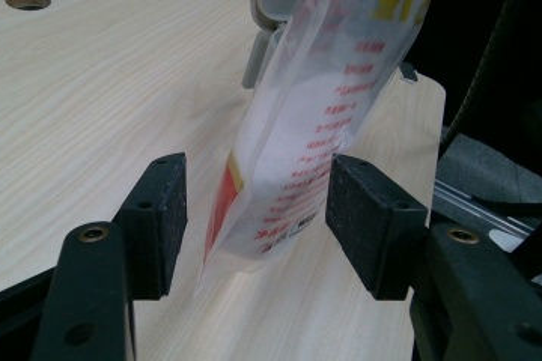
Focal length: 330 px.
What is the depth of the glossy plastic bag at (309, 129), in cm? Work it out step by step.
True size ≈ 3.6 cm
Edge pixels: (251, 101), (346, 148)
Apparent size = √((346 − 251)² + (148 − 101)²) = 106 px
Depth = focal length × true size / apparent size = 330 × 3.6 / 106 = 11.2 cm
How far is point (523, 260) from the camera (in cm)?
39.9
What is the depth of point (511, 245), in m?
1.023
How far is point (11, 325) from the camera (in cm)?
6.3
